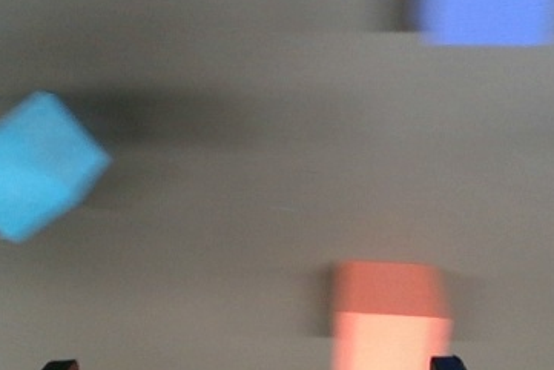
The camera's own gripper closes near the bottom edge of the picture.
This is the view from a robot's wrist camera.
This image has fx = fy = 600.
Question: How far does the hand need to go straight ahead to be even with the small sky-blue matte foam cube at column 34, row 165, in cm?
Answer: 19.1 cm

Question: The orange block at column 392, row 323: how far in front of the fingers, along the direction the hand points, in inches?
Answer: 8.6 in

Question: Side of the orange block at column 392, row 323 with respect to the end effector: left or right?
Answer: Right

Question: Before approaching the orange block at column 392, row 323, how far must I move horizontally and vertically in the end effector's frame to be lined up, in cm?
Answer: Right by 7.6 cm and down by 7.8 cm

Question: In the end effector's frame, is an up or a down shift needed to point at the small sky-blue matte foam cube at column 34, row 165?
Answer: Up

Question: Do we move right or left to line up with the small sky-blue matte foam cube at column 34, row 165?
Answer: Left

